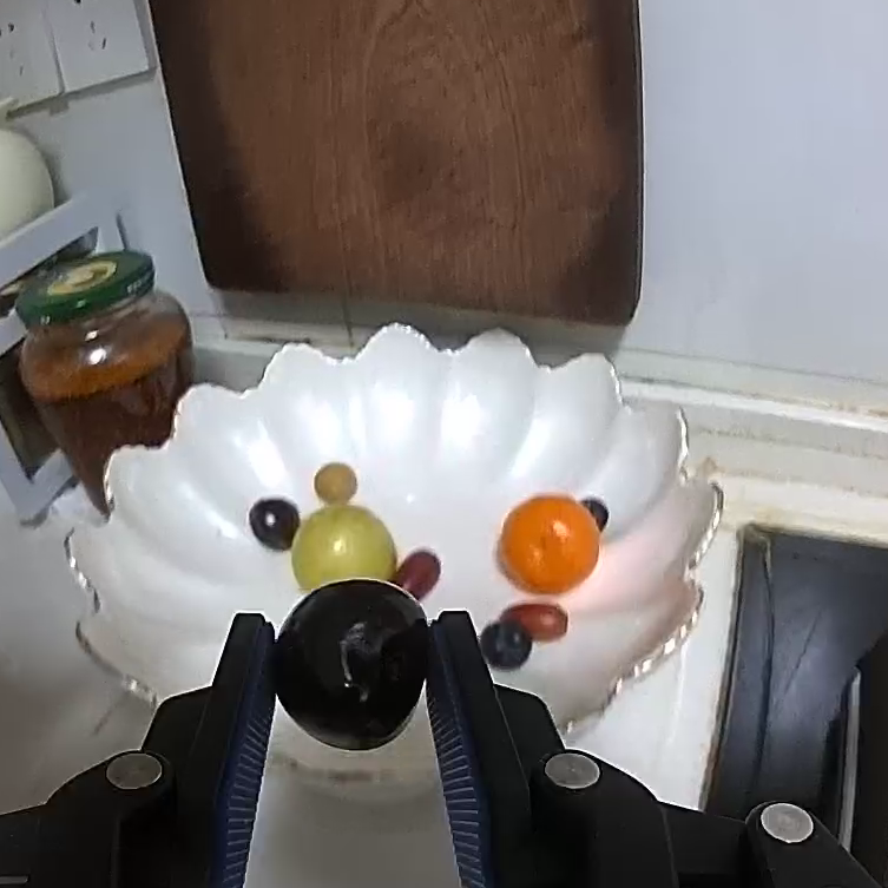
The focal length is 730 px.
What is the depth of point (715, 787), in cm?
23.0
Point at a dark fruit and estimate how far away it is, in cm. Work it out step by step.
Pixel: (349, 650)
Edge pixels: (342, 748), (357, 578)
Size in the image = sqrt((357 - 342)**2 + (748 - 578)**2) = 171 px
Actual size ~ 2.9 cm
Distance from the camera = focal length * actual size / size in the image = 730 * 2.9 / 171 = 12.4 cm
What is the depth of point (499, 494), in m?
0.390
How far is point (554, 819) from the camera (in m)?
0.072
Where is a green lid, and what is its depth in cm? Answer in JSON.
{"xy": [80, 288], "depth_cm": 36.9}
